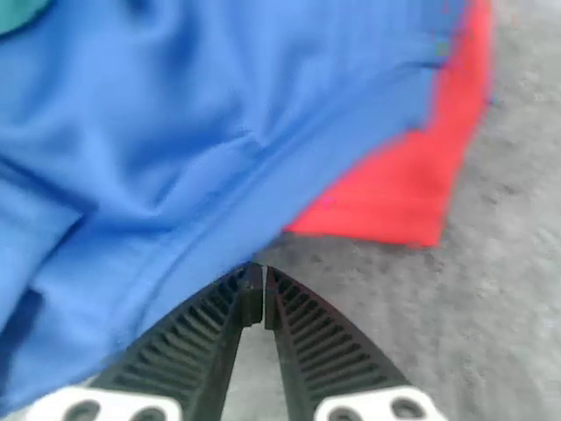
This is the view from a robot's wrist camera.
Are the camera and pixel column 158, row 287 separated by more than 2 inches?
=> Yes.
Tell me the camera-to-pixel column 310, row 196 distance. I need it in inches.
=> Looks like 5.2 inches.
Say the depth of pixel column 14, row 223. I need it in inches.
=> That's 5.2 inches.
